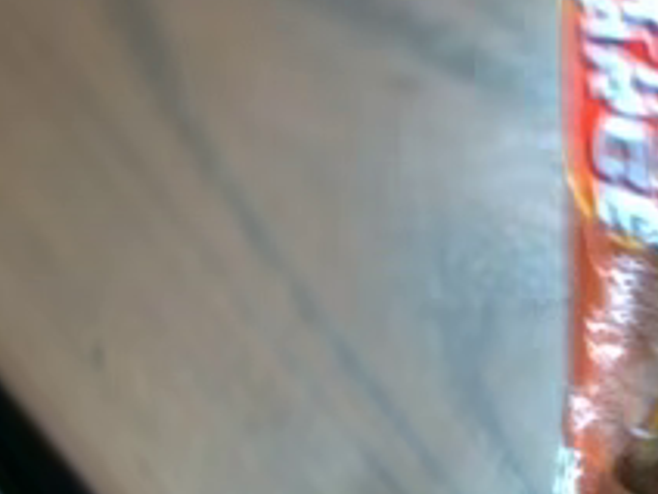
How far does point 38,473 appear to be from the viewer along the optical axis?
0.30 m

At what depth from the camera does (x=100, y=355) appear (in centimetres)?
25.1

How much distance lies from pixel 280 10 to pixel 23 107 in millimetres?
88

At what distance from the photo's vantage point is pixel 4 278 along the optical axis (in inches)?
10.58

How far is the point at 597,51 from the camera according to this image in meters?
0.10

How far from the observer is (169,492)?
255 millimetres

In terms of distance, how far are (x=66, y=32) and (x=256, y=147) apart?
0.05m

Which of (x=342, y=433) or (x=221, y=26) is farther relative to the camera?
(x=342, y=433)

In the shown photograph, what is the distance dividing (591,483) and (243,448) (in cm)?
11.9

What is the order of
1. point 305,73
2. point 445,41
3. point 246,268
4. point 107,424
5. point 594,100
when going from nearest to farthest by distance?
point 594,100 → point 445,41 → point 305,73 → point 246,268 → point 107,424

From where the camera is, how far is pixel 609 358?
11.1 cm

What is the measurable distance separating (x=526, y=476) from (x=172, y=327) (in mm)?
89

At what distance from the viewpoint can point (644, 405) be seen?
11.2cm

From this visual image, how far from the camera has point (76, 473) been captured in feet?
0.94

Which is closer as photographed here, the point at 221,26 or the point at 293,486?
the point at 221,26

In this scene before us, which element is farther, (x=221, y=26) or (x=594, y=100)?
(x=221, y=26)

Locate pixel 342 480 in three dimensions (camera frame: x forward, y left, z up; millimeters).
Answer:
(205, -3, -47)

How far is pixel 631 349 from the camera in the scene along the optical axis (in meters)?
0.11

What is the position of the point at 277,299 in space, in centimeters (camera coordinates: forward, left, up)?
(19.7, 1.0, -1.0)

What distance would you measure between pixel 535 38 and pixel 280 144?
56mm

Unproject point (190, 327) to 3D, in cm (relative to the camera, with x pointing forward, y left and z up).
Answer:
(22.0, 3.0, -1.8)

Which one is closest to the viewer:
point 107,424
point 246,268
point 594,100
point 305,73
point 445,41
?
point 594,100

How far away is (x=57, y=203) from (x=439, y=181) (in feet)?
0.37
